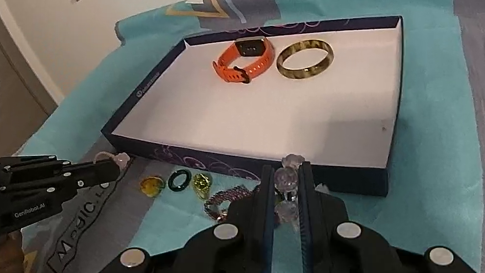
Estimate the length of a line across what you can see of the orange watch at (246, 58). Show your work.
Real span: about 6.9 cm
Edge pixels: (223, 79), (268, 40)
Span in pixels = sqrt((268 - 223)^2 + (79 - 40)^2) = 60 px
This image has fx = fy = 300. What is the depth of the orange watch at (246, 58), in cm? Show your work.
Distance = focal length * real span / span in pixels = 300 * 6.9 / 60 = 34.5 cm
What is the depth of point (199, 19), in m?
0.523
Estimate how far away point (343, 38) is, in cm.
32.0
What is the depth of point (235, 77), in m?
0.324
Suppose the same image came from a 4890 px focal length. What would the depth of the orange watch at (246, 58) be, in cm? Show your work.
Distance = focal length * real span / span in pixels = 4890 * 6.9 / 60 = 562.4 cm
